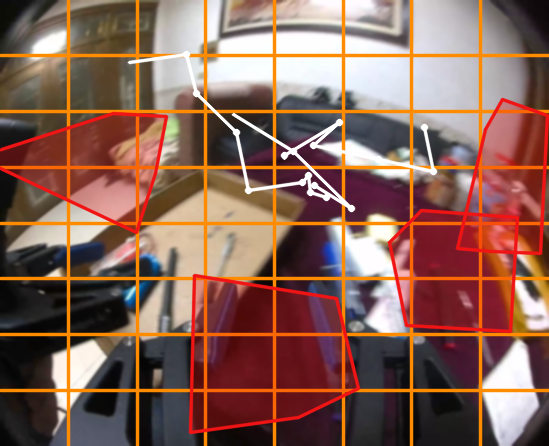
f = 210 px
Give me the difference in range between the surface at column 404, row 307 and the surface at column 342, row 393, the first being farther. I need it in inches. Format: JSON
{"estimate_in": 3.1}
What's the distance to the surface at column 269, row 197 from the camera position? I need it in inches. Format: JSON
{"estimate_in": 12.9}
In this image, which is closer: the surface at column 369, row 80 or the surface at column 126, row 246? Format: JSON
{"estimate": "surface at column 126, row 246"}
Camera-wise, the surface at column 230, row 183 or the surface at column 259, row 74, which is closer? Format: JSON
{"estimate": "surface at column 230, row 183"}
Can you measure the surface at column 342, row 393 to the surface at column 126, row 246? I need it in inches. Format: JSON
{"estimate_in": 11.7}
